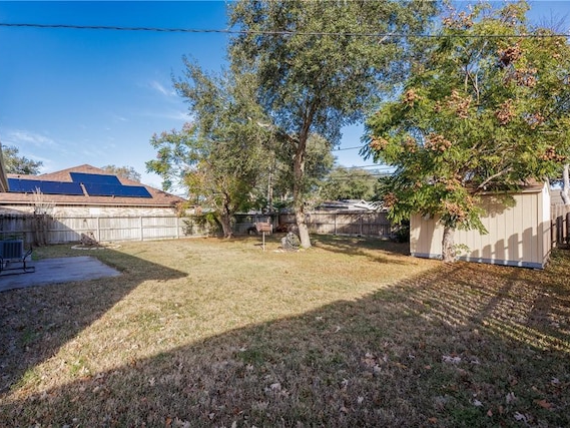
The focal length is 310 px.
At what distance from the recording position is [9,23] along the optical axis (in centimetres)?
491

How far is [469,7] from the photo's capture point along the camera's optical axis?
321 inches

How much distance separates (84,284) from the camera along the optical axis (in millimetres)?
6573

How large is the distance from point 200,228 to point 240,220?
3411 millimetres

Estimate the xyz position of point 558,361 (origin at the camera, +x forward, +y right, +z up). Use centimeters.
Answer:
(321, 275, -149)

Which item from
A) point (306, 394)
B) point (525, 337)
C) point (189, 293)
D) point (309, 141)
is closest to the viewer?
point (306, 394)

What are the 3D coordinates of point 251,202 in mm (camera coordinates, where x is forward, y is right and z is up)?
(20096, -2188, 716)

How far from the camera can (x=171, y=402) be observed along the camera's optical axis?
8.23 ft

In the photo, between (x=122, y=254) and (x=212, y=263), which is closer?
(x=212, y=263)

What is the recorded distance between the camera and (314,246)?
566 inches

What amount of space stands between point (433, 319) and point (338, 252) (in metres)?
7.78

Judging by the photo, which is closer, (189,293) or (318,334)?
(318,334)

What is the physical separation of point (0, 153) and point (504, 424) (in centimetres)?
906

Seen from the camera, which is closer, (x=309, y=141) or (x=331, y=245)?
(x=331, y=245)

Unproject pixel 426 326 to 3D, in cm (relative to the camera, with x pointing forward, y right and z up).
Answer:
(420, 188, -150)

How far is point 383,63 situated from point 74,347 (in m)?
10.9

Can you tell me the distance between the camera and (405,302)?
211 inches

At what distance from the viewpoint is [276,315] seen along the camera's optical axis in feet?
15.3

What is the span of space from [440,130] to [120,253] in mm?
12056

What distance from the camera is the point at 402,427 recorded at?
7.40 ft

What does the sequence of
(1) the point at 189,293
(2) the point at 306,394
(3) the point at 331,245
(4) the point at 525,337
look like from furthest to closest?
(3) the point at 331,245 > (1) the point at 189,293 > (4) the point at 525,337 > (2) the point at 306,394

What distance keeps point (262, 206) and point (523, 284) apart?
16.7 m

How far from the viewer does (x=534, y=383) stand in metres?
2.82
